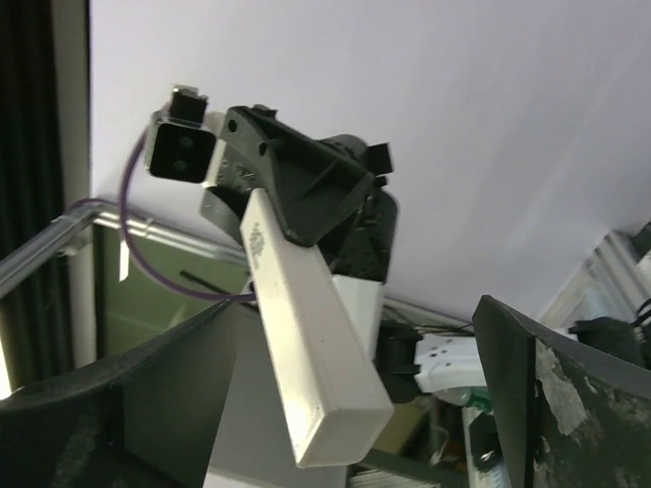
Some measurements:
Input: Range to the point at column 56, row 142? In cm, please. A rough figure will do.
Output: approximately 266 centimetres
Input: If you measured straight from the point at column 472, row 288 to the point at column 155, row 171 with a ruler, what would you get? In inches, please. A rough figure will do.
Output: approximately 27 inches
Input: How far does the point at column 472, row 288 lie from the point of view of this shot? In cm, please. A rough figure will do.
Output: approximately 85 centimetres
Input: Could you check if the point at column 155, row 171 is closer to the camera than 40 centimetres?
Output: yes
